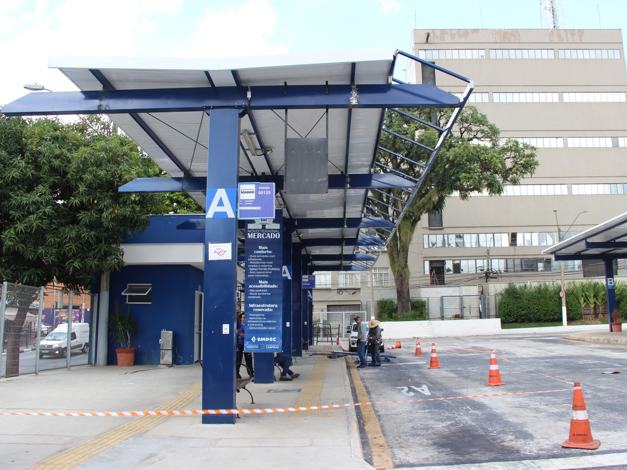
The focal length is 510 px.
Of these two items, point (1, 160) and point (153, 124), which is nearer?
point (153, 124)

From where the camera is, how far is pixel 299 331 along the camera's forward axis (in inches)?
833

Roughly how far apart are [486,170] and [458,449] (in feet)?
88.5

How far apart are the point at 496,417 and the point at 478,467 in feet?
8.52

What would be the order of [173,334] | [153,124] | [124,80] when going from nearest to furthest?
[124,80], [153,124], [173,334]

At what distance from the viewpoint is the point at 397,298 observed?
36.5m

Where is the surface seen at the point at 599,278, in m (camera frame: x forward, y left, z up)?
(46.56, -25.93, -3.92)

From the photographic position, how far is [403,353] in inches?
844

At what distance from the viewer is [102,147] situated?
14539mm

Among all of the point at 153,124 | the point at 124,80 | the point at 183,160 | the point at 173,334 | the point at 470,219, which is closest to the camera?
the point at 124,80

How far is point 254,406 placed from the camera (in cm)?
893

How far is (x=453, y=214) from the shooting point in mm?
53500

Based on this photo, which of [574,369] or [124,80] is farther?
[574,369]

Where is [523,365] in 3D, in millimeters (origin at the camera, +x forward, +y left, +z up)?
(14375, -5891, -3672)

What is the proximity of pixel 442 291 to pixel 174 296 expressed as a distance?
1324 inches

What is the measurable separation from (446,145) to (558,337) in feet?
42.0

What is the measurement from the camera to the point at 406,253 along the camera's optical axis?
3475 centimetres

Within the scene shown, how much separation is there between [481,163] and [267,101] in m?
25.0

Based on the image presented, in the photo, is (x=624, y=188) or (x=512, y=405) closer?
(x=512, y=405)

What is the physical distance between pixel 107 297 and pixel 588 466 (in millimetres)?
14667

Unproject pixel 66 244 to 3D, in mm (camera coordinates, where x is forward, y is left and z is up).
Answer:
(13945, 6707, -263)

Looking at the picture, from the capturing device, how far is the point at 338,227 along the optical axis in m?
16.1

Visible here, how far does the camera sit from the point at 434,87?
8172mm
